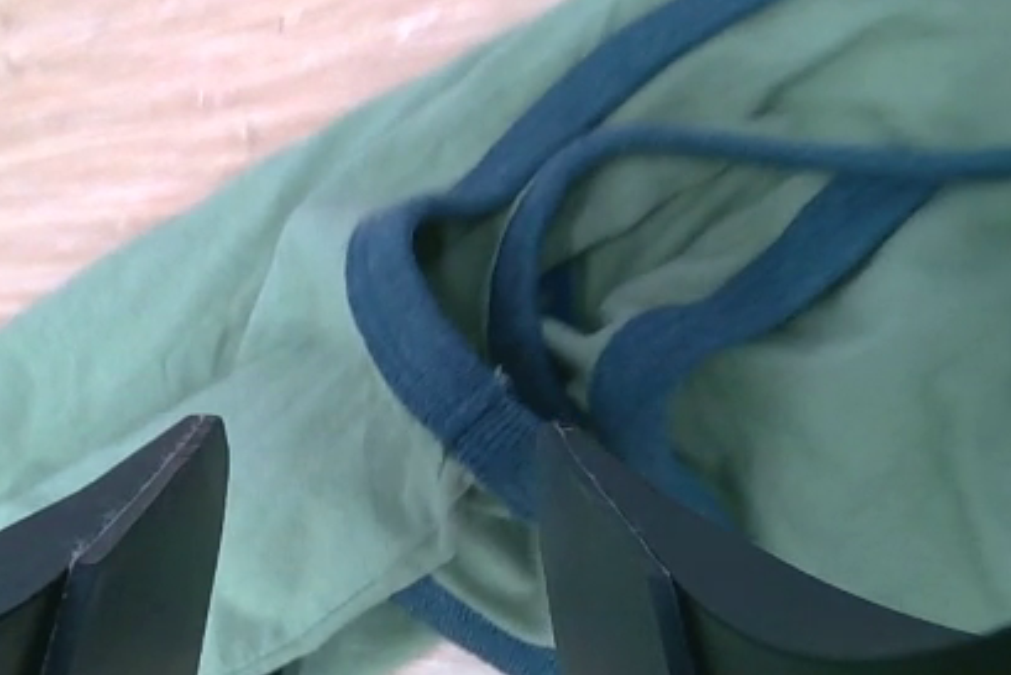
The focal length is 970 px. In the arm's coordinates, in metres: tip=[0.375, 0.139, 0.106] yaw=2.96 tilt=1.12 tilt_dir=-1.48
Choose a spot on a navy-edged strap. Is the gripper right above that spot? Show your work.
Navy-edged strap: pixel (428, 364)
Going straight down, the gripper lands at: (485, 460)
Gap right in the image: about -0.010 m
Gap up in the image: about 0.020 m
Image right, in the arm's axes = (cos(yaw), sin(yaw)) = (cos(2.96), sin(2.96)) = (-0.984, 0.181)
Image up, in the arm's axes = (-sin(yaw), cos(yaw)) = (-0.181, -0.984)
Move = gap right * image right + gap up * image up = -0.010 * (-0.984, 0.181) + 0.020 * (-0.181, -0.984) = (0.006, -0.021) m
Target = tip + move = (0.375, 0.139) + (0.006, -0.021) = (0.381, 0.118) m
Length of the move = sqrt(0.006^2 + (-0.021)^2) = 0.022 m
Lined up (within 0.02 m)? 0.022 >= 0.02, so no
